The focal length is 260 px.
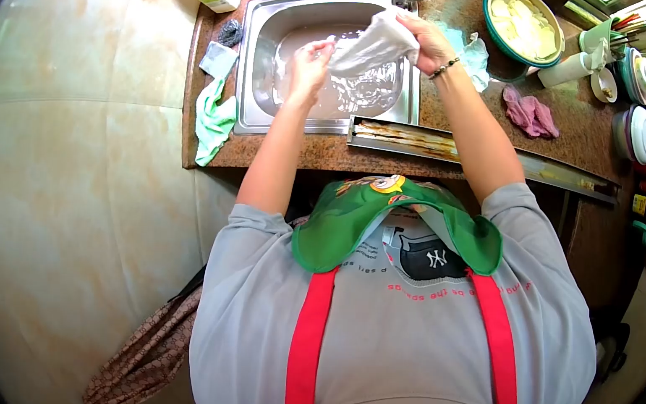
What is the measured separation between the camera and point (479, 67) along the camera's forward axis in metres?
0.445

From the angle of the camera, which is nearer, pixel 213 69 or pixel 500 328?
pixel 500 328

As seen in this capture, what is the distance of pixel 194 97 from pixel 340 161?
1.394ft

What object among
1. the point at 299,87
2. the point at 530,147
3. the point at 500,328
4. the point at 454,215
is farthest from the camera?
the point at 530,147

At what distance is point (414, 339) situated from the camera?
150 mm

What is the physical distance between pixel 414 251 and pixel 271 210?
0.216 m

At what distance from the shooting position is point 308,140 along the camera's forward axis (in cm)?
58.2

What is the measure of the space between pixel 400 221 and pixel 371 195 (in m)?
0.114

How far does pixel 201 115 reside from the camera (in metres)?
0.592

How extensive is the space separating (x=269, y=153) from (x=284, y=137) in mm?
32

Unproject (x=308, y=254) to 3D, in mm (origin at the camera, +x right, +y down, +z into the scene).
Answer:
(-15, 55, 266)

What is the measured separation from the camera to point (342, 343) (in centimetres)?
15.8

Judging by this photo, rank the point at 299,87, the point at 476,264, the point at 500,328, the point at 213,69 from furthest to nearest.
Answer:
1. the point at 213,69
2. the point at 299,87
3. the point at 476,264
4. the point at 500,328

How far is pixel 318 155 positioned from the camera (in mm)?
585

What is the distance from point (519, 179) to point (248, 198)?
0.404m

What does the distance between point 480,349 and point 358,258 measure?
14.1 centimetres

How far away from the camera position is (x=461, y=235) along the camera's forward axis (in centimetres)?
24.6

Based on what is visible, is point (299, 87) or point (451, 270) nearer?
point (451, 270)

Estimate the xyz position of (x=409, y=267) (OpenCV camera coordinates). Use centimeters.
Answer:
(8.5, 6.5, 24.0)

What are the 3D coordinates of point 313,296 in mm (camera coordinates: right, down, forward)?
(-9, 79, 208)

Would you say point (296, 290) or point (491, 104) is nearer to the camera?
point (296, 290)

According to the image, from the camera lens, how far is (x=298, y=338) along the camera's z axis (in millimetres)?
172

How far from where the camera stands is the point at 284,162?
1.258ft
